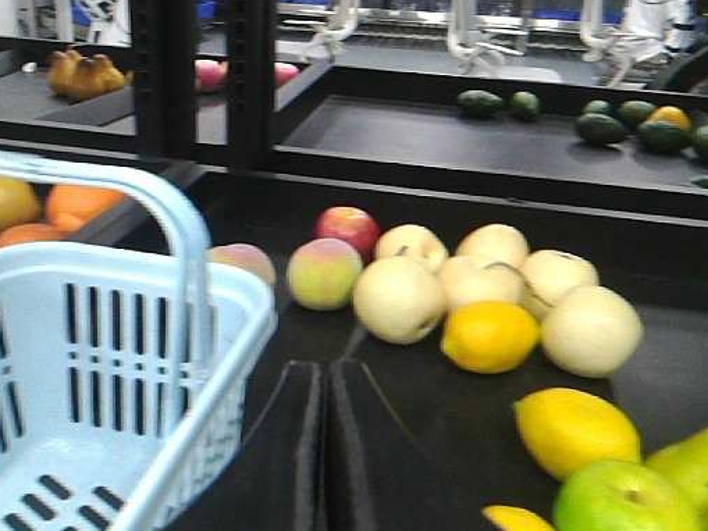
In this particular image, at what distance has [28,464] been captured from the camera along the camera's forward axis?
1.546 feet

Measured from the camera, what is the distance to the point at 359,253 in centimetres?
76.3

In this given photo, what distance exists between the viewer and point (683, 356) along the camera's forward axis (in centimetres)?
68.2

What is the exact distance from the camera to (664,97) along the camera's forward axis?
1508 mm

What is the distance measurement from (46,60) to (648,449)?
166.6 cm

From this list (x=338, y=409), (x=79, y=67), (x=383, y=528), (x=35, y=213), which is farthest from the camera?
(x=79, y=67)

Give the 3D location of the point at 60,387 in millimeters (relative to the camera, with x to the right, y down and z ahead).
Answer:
(-205, 85, 478)

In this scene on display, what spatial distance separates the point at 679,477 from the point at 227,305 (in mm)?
297

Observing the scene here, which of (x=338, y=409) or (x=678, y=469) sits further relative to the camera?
(x=678, y=469)

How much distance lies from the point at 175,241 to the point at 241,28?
1.980ft

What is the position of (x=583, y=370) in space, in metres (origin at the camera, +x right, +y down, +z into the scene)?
(0.198, 0.091, 0.613)

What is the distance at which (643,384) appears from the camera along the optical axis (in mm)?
631

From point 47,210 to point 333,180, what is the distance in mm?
375

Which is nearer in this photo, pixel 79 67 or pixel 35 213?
pixel 35 213

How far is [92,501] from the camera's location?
17.74 inches

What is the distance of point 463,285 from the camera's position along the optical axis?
2.162ft

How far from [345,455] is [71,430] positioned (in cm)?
46.0

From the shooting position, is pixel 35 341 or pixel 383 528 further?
pixel 35 341

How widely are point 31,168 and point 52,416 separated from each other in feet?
0.784

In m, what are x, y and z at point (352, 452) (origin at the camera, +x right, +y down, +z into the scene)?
(0.000, 0.023, 0.088)

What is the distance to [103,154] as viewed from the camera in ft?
3.011

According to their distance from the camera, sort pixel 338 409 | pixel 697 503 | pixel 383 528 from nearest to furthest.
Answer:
1. pixel 383 528
2. pixel 338 409
3. pixel 697 503

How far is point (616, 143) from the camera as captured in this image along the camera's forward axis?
53.65 inches
